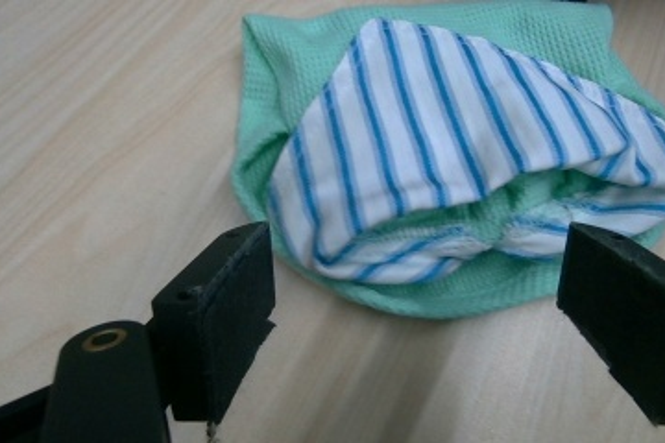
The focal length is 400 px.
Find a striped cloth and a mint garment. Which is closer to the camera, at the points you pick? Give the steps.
Striped cloth: pixel (444, 115), depth ≈ 13.1 cm
Mint garment: pixel (555, 32), depth ≈ 16.6 cm
Compare the depths: 13.1 < 16.6
Answer: striped cloth
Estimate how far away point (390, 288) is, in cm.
13.8
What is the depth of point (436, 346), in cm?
14.0
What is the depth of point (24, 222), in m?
0.141
